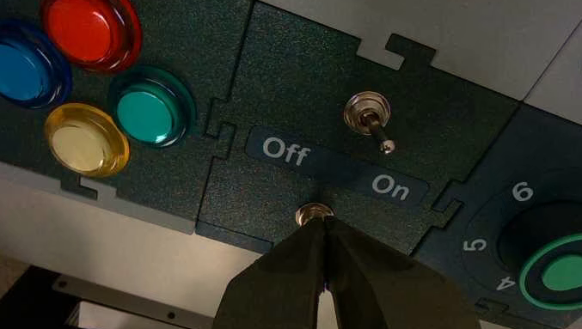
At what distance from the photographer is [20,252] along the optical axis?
12.57 inches

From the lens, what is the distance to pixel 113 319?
46.8 cm

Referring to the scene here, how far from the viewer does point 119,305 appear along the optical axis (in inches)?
18.16

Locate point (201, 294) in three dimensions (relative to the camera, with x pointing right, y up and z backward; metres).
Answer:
(-0.078, -0.114, -0.321)

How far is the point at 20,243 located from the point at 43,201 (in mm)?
66

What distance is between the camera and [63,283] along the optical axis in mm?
462

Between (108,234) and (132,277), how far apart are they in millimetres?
53

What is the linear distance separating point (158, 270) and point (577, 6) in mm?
314

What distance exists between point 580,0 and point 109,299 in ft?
1.722

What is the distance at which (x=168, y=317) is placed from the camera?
0.461 m

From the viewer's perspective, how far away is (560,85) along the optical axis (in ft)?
0.414

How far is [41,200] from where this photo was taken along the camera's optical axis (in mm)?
278

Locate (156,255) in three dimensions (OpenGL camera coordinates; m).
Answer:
(-0.110, -0.074, -0.299)

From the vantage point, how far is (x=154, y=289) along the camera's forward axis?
1.073 ft

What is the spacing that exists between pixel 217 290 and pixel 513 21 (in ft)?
0.942

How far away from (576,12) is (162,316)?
49.3 centimetres

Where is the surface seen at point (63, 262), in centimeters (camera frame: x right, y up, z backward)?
(-19.8, -8.5, -31.9)

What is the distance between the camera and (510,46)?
0.121 metres
